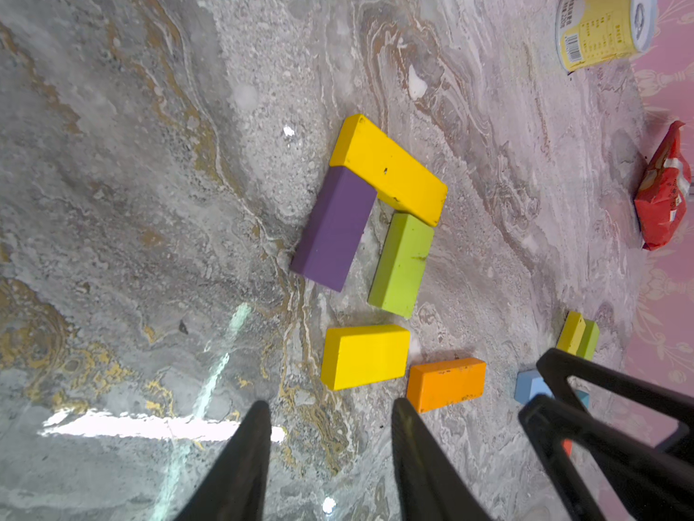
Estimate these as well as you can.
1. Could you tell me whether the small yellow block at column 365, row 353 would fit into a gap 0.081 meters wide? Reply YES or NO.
YES
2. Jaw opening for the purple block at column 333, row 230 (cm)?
roughly 3.1 centimeters
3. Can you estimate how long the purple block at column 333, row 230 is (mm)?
59 millimeters or so.
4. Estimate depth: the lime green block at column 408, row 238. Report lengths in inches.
About 8.1 inches from the camera.
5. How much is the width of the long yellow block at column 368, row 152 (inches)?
Something like 1.3 inches.
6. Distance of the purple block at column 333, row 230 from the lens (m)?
0.170 meters.
